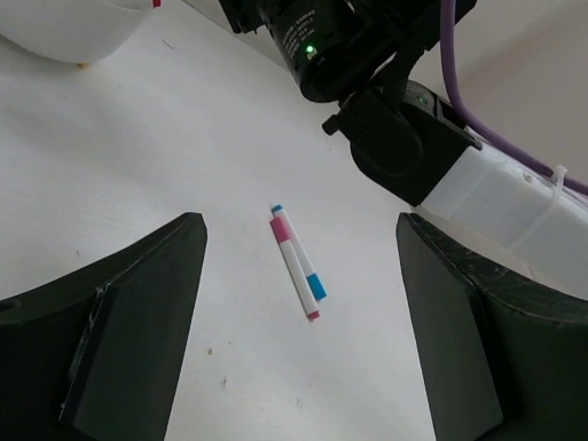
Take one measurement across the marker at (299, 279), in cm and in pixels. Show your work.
Physical span ≈ 12.2 cm
Endpoints: (275, 217), (315, 319)
Apparent span = √((315 - 275)² + (319 - 217)²) = 110 px
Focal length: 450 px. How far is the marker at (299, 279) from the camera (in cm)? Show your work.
Distance from the camera = focal length × physical span / apparent span = 450 × 12.2 / 110 = 49.9 cm
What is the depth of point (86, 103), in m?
0.402
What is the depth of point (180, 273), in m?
0.122
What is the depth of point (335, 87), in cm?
26.5
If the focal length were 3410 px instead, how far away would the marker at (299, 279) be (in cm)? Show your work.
Distance from the camera = focal length × physical span / apparent span = 3410 × 12.2 / 110 = 378.2 cm
